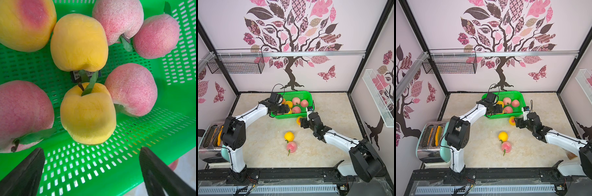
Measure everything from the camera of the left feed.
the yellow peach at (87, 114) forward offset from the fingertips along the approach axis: 30mm
